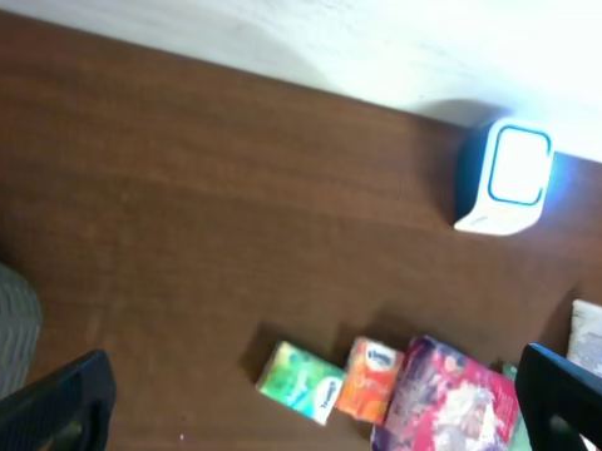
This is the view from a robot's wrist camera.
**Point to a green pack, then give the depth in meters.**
<302, 378>, 0.393 meters

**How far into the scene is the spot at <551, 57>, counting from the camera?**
0.389 meters

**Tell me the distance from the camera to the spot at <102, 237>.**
0.408 meters

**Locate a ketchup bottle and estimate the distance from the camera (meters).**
no ketchup bottle in view

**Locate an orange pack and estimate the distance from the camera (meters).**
<368, 377>, 0.414 meters

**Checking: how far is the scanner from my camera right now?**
0.446 meters

